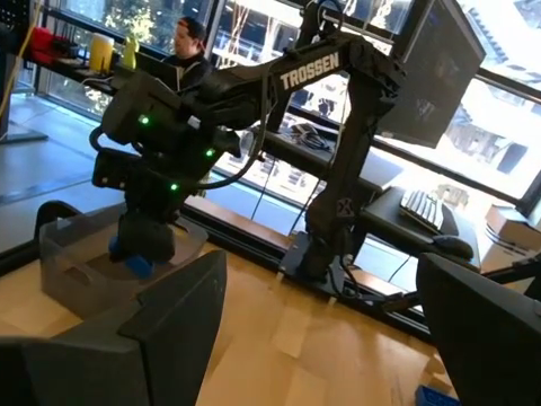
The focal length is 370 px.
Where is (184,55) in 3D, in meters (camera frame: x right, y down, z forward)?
(-0.598, -1.026, 2.568)

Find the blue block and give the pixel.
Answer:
(136, 266)

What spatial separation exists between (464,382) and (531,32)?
385.4 centimetres

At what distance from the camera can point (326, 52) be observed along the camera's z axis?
0.50 m

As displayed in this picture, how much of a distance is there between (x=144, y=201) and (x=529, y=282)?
0.67m

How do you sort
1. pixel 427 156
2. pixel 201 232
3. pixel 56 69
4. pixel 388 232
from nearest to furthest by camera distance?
1. pixel 201 232
2. pixel 388 232
3. pixel 56 69
4. pixel 427 156

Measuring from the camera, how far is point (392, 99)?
56.3cm

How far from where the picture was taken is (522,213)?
10.564 feet

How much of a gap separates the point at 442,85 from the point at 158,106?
988 millimetres

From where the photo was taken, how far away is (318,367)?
527 millimetres

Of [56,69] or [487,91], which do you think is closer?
[56,69]

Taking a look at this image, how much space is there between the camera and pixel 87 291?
440mm

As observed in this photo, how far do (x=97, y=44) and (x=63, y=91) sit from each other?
202.6 centimetres

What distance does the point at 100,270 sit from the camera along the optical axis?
1.795 feet

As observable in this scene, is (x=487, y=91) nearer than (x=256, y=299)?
No

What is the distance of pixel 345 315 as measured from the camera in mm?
674

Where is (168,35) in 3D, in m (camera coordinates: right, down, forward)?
(-0.960, -1.582, 3.482)

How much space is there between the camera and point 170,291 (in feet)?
0.25
